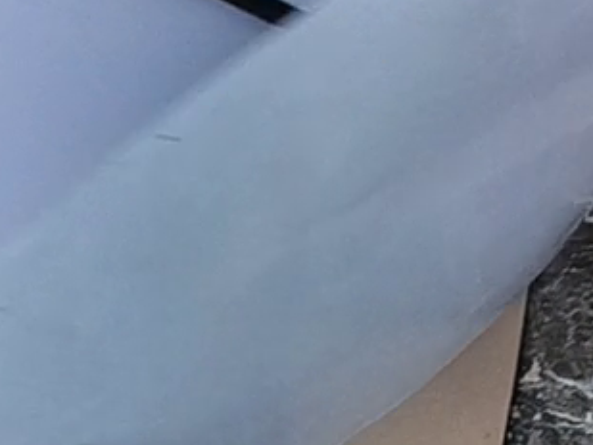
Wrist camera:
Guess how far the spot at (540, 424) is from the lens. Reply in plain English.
The distance from the camera to the spot at (540, 424) is 38.9 cm.
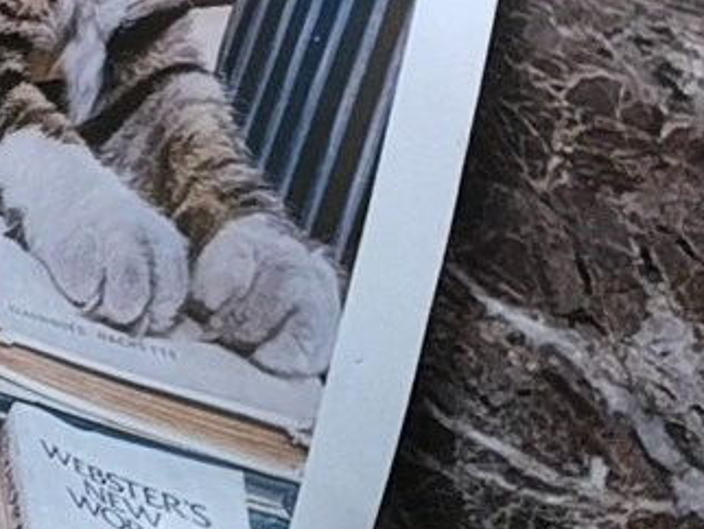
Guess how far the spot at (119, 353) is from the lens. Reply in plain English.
The distance from the camera to the spot at (119, 353) is 15.3 cm.
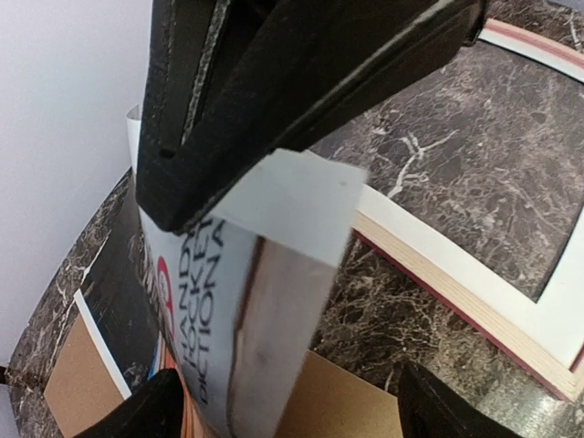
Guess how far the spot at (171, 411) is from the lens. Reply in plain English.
The distance from the camera to the spot at (171, 411) is 7.2 cm.
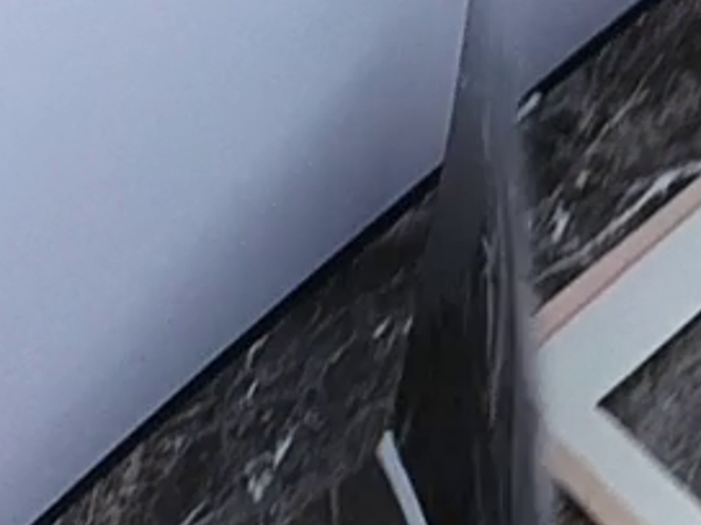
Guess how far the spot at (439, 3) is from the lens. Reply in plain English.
The distance from the camera to the spot at (439, 3) is 57.8 cm.
